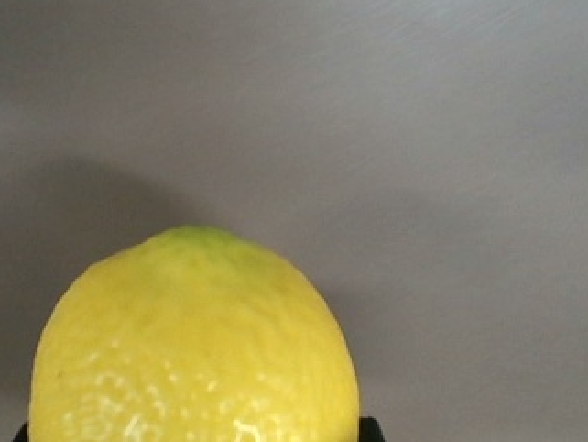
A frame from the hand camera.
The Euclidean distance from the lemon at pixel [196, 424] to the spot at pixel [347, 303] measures 9.7 cm.
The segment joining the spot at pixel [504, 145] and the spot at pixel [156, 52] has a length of 9.8 cm.
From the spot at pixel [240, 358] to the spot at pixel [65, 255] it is 9.5 cm.
